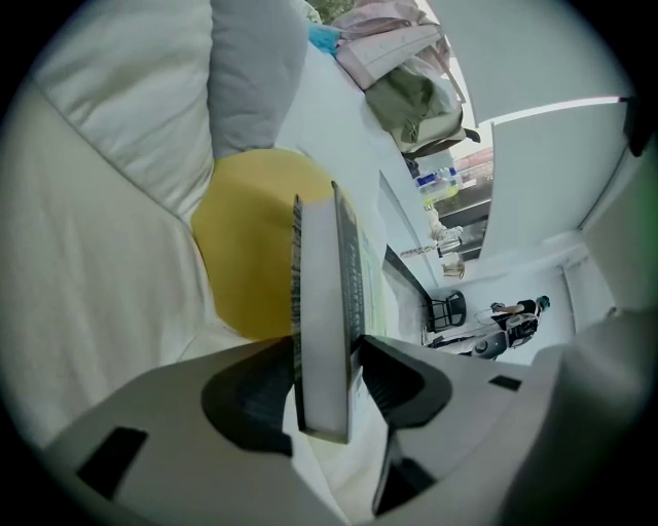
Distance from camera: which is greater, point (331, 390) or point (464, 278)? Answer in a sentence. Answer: My answer is point (464, 278).
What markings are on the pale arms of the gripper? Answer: Solid black rectangular patches
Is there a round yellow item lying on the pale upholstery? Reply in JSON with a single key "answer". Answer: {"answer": "yes"}
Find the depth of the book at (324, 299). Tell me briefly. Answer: 0.092 m or so.
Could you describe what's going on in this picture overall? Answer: A gripper with black-tipped jaws is holding a book upright over a pale couch or bed with cushions and a round yellow item. Behind it is a white room with a pile of clothes or fabric, a dark chair, and what looks like a person in the distance. The view is tilted and framed by the dark round edge of a wide-angle lens.
